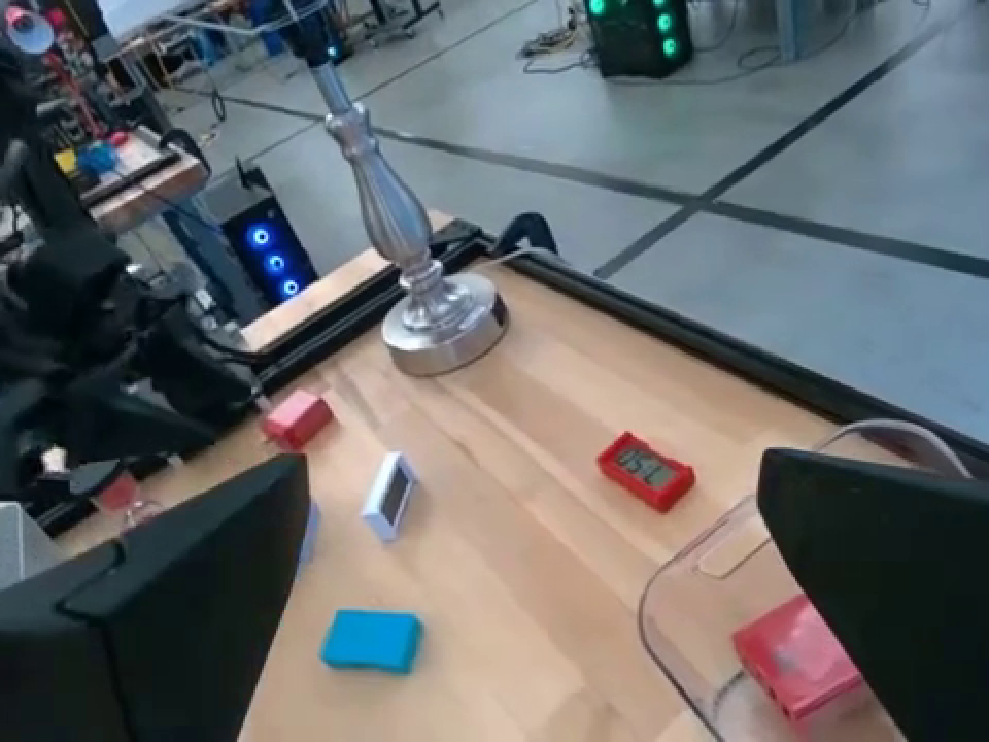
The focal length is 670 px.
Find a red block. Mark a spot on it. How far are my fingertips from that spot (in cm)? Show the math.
Where the fingertips would meet: pixel (545, 481), depth ≈ 10.9 cm
Red block: pixel (297, 419), depth ≈ 64.2 cm
Forward = object depth - fingertip depth = 64.2 - 10.9 = 53.3 cm
Right of the fingertips ≈ -18.5 cm
Down from the fingertips ≈ 3.1 cm
Straight-line distance = √(forward² + right² + down²) = √(53.3² + (-18.5)² + 3.1²) = 56.5 cm
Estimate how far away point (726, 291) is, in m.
1.94
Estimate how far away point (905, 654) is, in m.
0.08
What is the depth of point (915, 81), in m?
2.46
